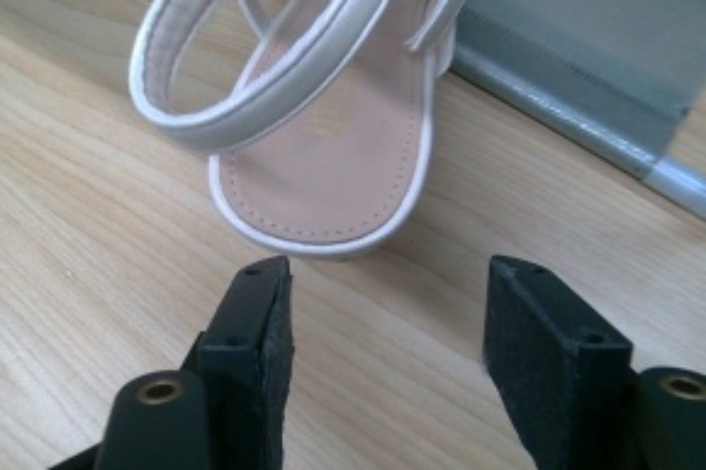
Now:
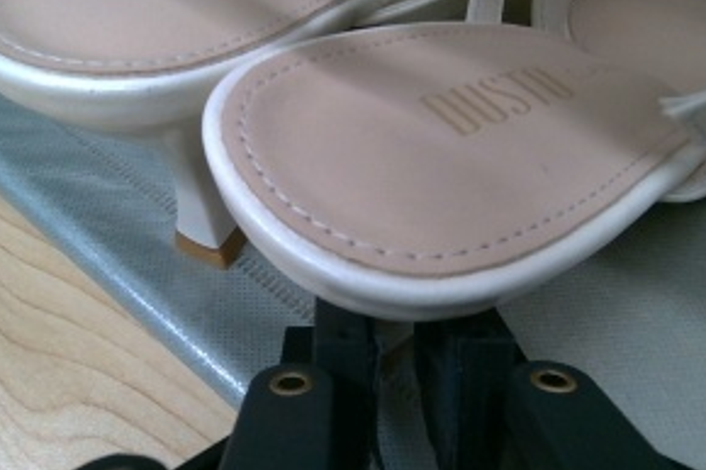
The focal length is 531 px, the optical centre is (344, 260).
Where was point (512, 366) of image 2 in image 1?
on the gripper
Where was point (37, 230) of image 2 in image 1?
out of view
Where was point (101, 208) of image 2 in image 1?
out of view
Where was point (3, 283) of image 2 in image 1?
out of view
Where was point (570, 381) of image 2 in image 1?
on the gripper
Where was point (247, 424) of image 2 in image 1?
on the gripper
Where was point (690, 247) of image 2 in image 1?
out of view
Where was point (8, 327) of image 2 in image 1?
out of view
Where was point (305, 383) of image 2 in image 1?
on the gripper
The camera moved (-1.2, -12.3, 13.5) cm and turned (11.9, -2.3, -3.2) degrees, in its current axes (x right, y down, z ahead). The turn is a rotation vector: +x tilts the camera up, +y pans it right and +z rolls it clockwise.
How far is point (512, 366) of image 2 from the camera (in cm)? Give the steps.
Same point in image 1: it moves with the camera, so can't triangulate
Depth by eye ~ 7.2 cm
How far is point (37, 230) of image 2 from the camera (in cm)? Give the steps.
Same point in image 1: out of view, so can't triangulate
Depth by eye ~ 14.9 cm
